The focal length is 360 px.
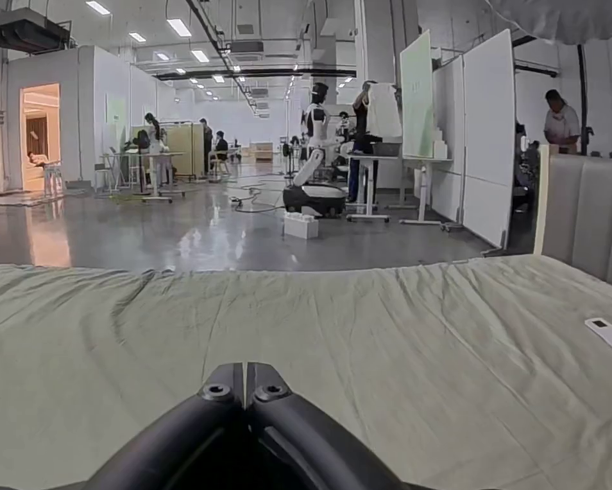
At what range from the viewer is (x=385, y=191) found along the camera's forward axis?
558.6 cm

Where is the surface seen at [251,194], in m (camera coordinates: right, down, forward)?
(-0.832, -0.783, 5.571)

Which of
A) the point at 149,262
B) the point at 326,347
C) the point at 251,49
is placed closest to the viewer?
the point at 326,347

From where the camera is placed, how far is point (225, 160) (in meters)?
7.040

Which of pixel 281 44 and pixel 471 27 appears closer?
pixel 471 27

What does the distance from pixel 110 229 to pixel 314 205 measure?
2.310 metres

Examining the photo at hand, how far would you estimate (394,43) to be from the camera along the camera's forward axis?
550.6cm

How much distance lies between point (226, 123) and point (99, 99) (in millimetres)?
2674

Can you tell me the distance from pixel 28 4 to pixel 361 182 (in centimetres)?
694.8

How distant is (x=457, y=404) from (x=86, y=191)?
7.078 m

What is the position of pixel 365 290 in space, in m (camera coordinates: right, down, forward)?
(0.152, 0.117, 0.929)

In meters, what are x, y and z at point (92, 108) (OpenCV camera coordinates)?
(-4.045, -2.588, 5.837)

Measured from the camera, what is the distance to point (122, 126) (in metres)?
6.711

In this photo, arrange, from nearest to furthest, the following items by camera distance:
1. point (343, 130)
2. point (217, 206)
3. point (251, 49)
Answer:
1. point (343, 130)
2. point (217, 206)
3. point (251, 49)

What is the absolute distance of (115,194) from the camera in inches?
220.19

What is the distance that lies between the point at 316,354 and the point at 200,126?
6906 millimetres

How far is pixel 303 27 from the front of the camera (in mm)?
7110

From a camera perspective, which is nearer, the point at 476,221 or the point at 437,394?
the point at 437,394

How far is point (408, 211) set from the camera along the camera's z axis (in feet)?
15.091

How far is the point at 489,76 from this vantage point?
2715 mm

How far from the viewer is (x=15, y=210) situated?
14.301 ft

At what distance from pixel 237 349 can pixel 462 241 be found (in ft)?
10.362

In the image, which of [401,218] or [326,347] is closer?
[326,347]
